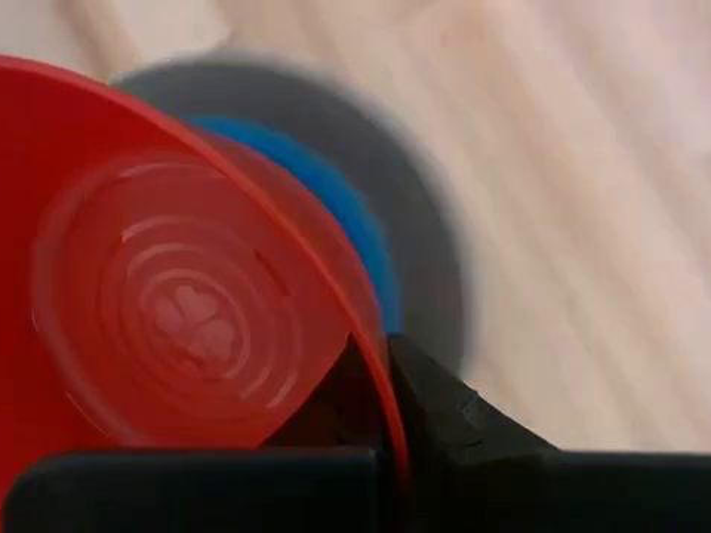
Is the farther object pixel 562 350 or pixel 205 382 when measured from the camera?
pixel 562 350

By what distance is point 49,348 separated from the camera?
128 mm

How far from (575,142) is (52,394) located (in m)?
0.209

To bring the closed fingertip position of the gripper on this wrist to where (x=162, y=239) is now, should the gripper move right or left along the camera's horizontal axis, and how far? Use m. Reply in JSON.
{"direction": "left", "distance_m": 0.055}

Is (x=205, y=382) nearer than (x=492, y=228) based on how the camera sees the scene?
Yes

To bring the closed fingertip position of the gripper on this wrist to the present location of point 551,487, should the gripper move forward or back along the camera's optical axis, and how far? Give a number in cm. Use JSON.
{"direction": "back", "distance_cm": 7.2}

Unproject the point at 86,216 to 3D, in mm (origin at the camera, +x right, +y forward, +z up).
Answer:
(-68, 119, 13)

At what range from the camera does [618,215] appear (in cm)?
20.3

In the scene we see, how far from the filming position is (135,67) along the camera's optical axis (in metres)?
0.211

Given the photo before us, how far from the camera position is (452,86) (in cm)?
20.6

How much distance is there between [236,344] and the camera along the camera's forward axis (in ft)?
0.401

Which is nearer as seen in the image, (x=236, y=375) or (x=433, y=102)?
(x=236, y=375)

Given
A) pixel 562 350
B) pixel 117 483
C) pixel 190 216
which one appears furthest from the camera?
pixel 562 350

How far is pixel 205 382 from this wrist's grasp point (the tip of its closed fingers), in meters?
0.051

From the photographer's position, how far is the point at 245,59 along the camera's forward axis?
0.209 m

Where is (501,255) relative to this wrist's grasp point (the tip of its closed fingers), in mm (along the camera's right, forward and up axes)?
(54, 94, 24)

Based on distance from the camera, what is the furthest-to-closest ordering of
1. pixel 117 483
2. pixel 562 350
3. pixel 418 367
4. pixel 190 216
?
pixel 562 350 → pixel 190 216 → pixel 418 367 → pixel 117 483

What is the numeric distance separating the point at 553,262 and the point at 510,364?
0.046 metres

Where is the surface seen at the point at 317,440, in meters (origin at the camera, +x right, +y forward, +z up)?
(-0.005, 0.060, -0.022)

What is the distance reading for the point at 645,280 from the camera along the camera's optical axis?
20.2cm

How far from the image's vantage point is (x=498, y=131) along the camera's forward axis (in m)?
0.205

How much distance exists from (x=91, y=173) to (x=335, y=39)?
0.133 metres

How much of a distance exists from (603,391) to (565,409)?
0.057 ft

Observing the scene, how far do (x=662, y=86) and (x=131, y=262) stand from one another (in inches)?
8.50

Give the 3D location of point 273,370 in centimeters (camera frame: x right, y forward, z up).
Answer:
(-2.1, 12.3, -2.7)

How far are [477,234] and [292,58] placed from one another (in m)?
0.110

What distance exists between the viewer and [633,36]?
0.204 meters
